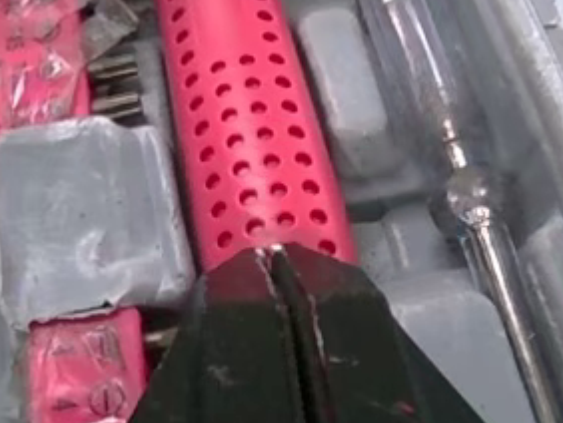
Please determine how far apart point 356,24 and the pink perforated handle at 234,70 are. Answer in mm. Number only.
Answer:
23
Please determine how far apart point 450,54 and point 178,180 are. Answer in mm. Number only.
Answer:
46
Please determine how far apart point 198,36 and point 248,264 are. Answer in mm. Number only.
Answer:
44
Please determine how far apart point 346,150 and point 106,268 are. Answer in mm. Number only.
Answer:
40
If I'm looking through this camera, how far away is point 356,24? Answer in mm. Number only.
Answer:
129
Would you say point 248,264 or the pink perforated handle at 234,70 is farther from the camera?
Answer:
pink perforated handle at 234,70
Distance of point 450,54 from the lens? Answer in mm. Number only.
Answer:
121
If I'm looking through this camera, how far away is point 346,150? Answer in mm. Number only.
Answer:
120
